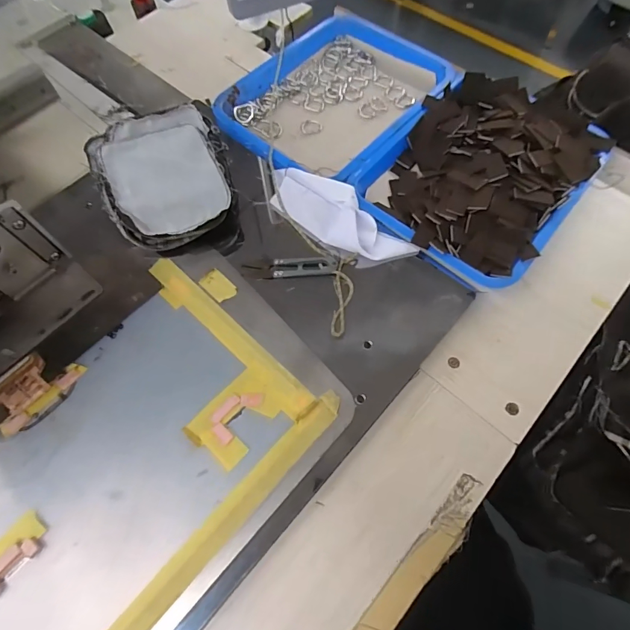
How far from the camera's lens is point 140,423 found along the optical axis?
1.204 feet

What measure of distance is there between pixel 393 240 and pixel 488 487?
260 mm

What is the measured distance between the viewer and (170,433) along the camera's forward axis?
0.363m

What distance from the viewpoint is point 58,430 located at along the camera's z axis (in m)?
0.369

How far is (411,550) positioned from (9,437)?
0.376m

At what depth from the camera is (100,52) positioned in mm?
606

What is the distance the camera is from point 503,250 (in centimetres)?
42.4

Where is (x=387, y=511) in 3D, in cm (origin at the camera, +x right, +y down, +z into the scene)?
(6.5, 17.5, 35.5)

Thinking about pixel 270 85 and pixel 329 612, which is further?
pixel 270 85

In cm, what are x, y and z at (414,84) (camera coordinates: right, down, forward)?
(13.9, -32.3, 55.8)

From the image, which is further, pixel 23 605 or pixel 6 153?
pixel 6 153

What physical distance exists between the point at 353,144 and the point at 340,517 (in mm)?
440

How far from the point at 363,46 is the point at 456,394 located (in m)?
0.521

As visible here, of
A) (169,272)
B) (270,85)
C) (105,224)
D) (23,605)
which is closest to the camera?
(23,605)

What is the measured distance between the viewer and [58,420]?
0.374 metres

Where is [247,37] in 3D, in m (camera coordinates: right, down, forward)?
(-0.106, -0.432, 0.623)

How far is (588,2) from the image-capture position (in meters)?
1.802

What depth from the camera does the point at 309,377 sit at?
0.384 meters

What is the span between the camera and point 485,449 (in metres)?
0.375

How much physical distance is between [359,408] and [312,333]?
0.087m

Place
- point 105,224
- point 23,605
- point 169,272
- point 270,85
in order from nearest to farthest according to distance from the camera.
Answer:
point 23,605, point 169,272, point 105,224, point 270,85

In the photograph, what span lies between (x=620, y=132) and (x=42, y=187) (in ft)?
2.357

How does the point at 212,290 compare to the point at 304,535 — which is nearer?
the point at 304,535
